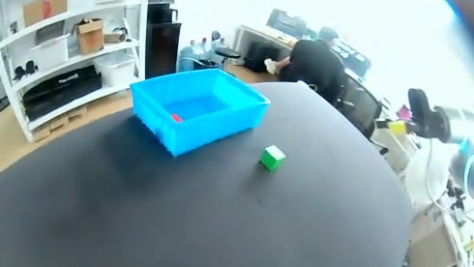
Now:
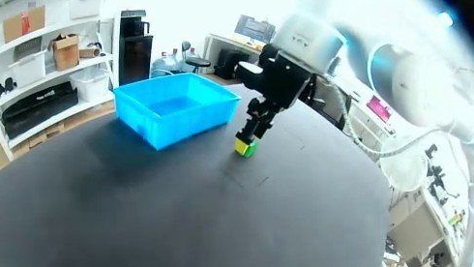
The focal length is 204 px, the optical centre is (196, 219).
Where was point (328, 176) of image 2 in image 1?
[351, 194]
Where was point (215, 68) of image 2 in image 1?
[245, 60]
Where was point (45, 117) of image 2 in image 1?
[67, 100]
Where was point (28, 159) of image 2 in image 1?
[41, 154]
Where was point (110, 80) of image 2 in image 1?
[136, 66]
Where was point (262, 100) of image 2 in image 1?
moved
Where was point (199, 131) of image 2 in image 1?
[222, 135]
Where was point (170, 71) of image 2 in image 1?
[198, 60]
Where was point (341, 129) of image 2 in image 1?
[369, 136]
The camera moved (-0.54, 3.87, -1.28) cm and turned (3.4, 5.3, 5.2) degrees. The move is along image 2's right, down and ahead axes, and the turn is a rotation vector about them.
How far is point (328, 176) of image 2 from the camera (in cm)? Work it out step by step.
Match in image 1: (351, 194)
Lens distortion: too large to triangulate
Estimated depth: about 41.8 cm
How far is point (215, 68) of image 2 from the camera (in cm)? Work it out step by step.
Match in image 1: (245, 60)
Lens distortion: too large to triangulate
Estimated depth: about 232.5 cm
